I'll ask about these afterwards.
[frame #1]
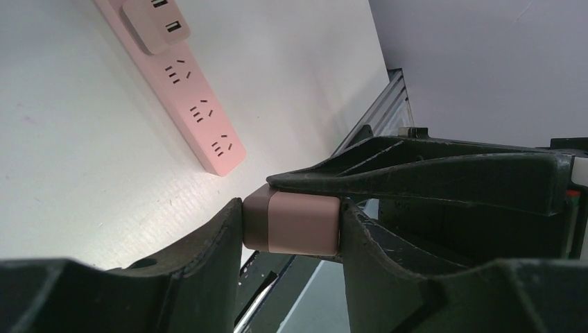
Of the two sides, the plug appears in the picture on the left.
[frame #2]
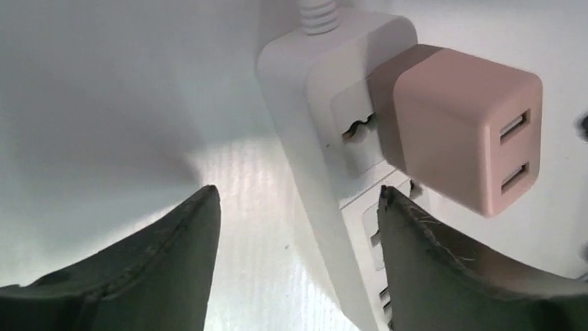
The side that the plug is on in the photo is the right.
